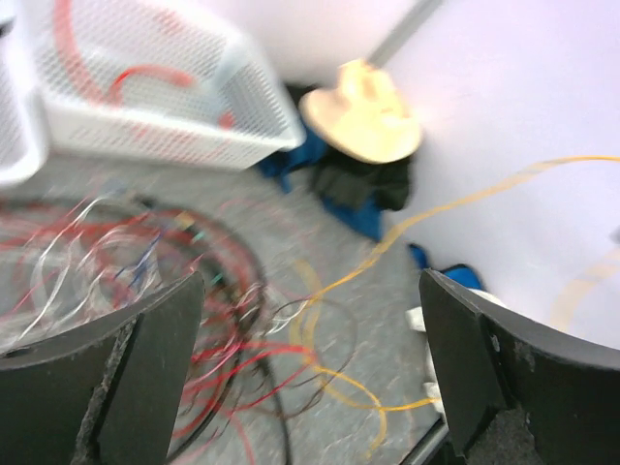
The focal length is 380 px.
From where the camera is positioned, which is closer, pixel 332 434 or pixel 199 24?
pixel 332 434

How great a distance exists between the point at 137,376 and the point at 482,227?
80.2cm

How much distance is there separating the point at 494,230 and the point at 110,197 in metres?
0.695

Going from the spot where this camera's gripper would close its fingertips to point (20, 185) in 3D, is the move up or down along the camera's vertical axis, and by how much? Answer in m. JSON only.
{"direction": "up", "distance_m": 0.068}

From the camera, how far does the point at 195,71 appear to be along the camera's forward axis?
649 millimetres

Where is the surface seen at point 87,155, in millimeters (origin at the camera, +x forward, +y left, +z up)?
(455, 276, 95)

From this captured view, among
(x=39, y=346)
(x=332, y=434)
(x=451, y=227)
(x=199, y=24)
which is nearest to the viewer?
(x=39, y=346)

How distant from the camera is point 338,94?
726 millimetres

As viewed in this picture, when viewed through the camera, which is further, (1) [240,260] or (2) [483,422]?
(1) [240,260]

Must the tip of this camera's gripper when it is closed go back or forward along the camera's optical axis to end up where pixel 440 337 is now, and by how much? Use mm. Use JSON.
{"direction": "back", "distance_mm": 24}

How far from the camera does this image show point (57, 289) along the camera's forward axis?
350mm

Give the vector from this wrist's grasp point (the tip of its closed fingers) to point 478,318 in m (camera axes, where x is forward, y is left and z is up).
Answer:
(-0.053, -0.043, -0.003)

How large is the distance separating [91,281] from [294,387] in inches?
10.16

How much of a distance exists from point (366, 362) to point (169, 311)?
49.9cm

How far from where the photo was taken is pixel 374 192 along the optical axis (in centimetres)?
74.8

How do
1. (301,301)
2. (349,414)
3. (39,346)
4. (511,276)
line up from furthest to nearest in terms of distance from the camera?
(511,276) → (301,301) → (349,414) → (39,346)

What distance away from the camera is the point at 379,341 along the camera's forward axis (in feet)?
2.010

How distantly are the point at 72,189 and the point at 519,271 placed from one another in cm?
76.6

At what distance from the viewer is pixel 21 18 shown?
37.4cm

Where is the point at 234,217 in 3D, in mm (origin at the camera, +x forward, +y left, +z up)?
(560, 119, 24)

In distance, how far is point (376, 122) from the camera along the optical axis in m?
0.715

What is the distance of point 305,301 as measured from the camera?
21.93 inches

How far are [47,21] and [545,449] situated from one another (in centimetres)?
65.9

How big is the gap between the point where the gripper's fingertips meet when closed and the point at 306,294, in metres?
0.425

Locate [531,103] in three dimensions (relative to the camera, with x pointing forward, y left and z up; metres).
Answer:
(0.718, -0.412, 0.250)

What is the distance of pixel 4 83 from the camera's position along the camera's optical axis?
1.049 ft
